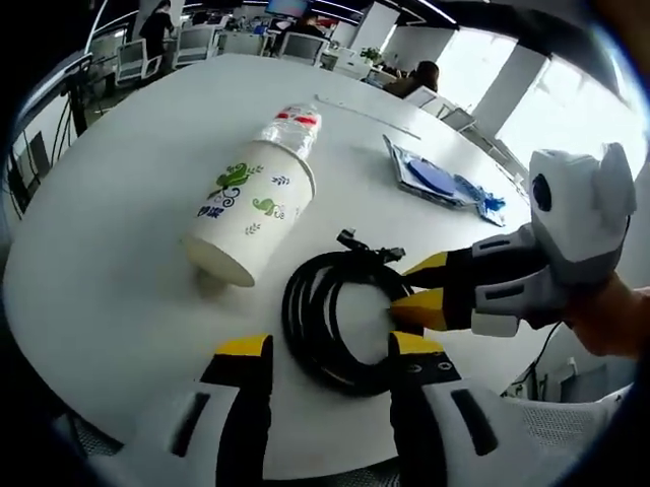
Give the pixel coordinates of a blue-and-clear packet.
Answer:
(437, 183)

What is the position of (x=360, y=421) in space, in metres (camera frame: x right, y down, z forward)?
(0.020, 0.120, 0.104)

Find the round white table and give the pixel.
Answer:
(122, 255)

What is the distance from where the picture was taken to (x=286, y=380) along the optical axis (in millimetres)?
109

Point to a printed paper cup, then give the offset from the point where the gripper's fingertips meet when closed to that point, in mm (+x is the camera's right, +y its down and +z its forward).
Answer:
(244, 209), offset (-42, -67, -20)

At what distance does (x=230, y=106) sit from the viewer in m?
0.277

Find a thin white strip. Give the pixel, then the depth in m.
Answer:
[366,117], 0.435 m

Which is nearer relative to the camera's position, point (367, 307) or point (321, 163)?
point (367, 307)

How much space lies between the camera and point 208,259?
0.344ft

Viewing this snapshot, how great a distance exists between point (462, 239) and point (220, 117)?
1.317ft

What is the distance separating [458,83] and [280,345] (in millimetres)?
4137

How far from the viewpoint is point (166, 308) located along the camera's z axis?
0.104 meters

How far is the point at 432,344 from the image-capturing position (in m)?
0.089

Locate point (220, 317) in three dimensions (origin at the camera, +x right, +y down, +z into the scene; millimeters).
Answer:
(-70, 48, 117)

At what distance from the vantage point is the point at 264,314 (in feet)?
0.426

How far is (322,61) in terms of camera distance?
2.312m

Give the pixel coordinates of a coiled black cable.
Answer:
(299,315)

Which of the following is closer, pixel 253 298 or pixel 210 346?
pixel 210 346

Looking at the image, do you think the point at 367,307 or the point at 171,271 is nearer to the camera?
the point at 171,271

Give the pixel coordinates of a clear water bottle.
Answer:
(290, 128)

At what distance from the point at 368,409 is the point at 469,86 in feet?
12.939

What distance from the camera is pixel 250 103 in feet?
0.978

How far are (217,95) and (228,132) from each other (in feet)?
0.540
